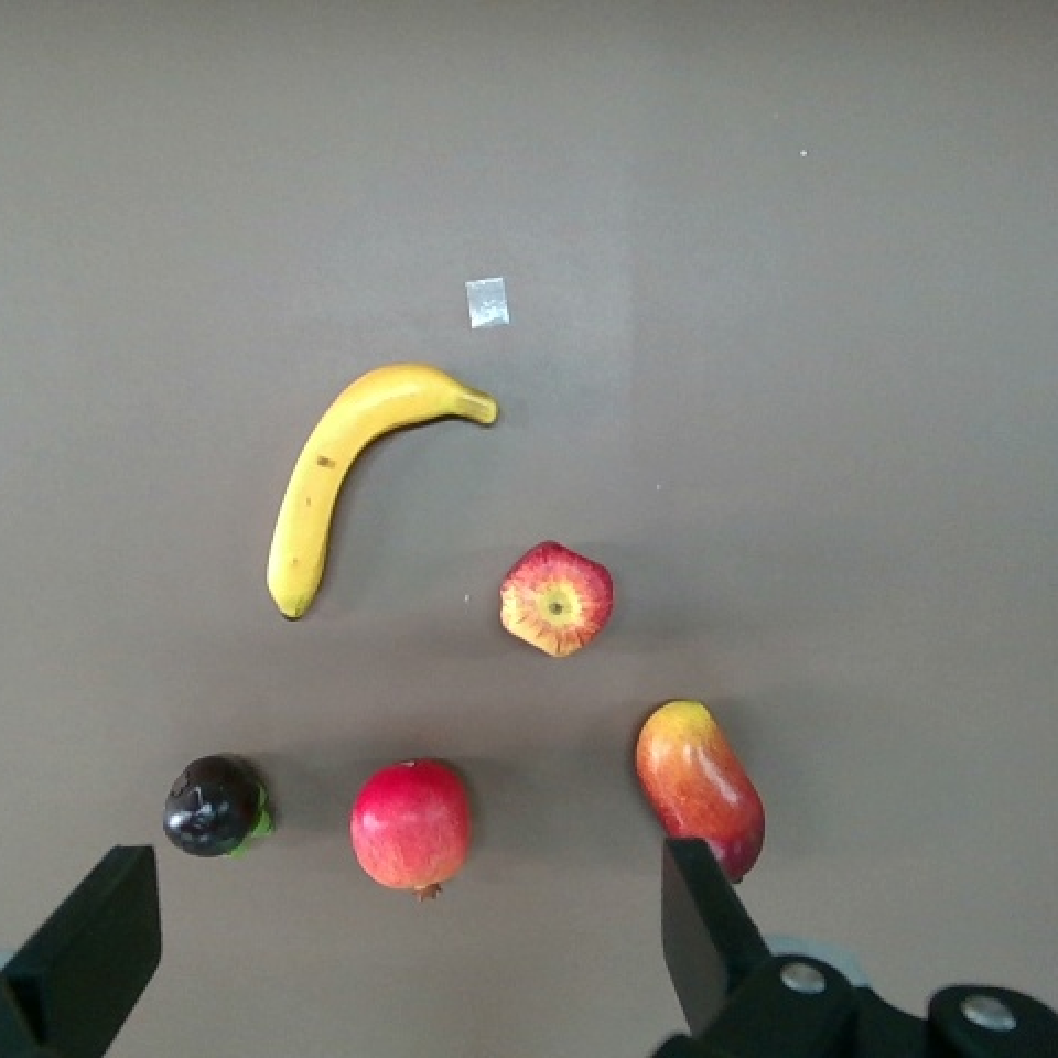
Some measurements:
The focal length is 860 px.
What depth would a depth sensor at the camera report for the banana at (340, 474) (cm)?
52.7

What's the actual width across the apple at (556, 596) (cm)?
6.5

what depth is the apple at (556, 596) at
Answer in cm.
50.2

